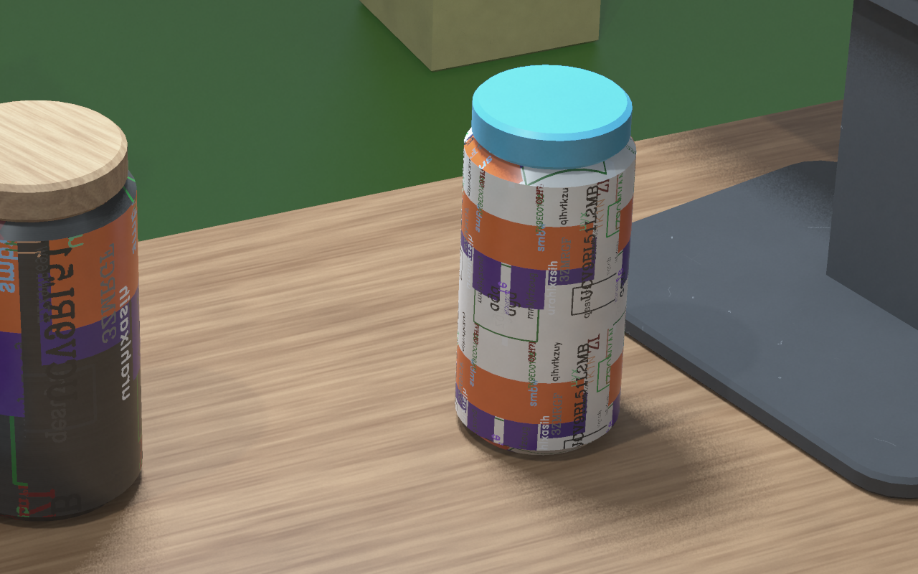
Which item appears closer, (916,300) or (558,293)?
(558,293)

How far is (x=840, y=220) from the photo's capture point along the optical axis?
4.453 feet

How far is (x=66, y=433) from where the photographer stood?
1.195 m

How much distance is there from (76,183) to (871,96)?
0.346 m

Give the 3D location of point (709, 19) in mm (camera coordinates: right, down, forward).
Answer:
(280, -298, 3661)

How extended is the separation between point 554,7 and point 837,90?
31.8cm

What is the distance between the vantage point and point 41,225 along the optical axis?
115.4 cm

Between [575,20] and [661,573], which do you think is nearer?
[661,573]

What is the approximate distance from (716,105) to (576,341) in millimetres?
2265

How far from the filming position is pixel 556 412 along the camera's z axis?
125.2cm

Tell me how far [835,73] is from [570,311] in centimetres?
236.5

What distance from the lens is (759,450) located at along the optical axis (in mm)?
1276

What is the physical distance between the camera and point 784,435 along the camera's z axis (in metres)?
1.280

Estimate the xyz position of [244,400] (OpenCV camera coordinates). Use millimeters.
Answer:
(-85, 45, 1296)

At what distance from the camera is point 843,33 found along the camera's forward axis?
3.641m

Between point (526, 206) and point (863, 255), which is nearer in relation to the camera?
point (526, 206)

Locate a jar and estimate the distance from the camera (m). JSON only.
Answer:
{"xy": [544, 258], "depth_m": 1.217}

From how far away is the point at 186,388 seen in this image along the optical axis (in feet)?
4.272
